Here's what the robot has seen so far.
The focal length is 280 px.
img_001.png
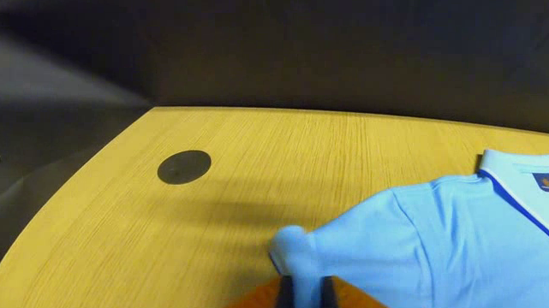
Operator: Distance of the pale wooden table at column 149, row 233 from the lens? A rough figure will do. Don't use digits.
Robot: nineteen centimetres
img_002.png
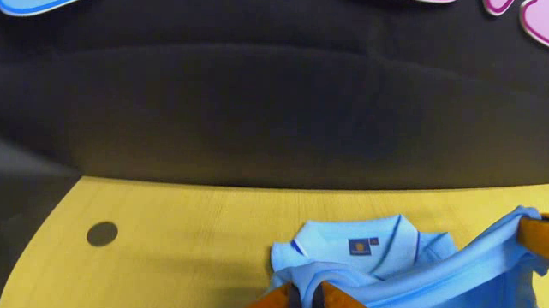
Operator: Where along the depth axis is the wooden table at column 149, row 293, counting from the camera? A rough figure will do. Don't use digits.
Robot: twenty-five centimetres
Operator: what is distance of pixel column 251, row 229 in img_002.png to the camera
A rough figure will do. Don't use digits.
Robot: thirty-four centimetres
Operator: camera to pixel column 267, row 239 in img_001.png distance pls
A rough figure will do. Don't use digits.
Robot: eighteen centimetres
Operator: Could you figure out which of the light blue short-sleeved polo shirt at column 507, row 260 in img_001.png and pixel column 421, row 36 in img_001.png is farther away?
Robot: pixel column 421, row 36 in img_001.png
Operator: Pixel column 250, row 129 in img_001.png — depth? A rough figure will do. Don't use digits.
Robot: twenty-nine centimetres
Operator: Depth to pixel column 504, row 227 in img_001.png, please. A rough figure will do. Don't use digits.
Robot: fifteen centimetres
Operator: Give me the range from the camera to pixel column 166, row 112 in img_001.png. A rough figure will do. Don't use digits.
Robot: thirty-five centimetres
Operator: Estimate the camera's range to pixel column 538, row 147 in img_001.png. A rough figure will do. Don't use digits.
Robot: twenty-one centimetres
